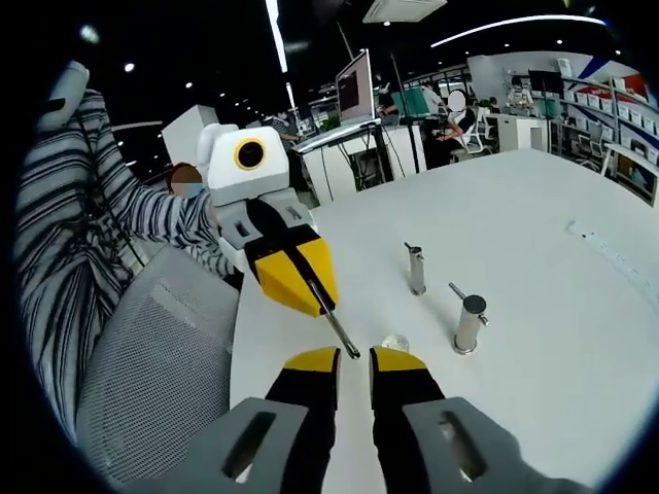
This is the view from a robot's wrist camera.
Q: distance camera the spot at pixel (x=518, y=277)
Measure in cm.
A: About 21.1 cm from the camera.
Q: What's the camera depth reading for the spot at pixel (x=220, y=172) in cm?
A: Maybe 15.1 cm.
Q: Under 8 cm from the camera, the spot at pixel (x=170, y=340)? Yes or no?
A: No.
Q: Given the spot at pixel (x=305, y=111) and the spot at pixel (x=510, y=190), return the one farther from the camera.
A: It would be the spot at pixel (x=305, y=111).
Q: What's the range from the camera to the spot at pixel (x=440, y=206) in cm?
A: 40.7 cm from the camera.
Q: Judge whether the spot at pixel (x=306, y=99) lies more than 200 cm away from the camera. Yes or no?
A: Yes.
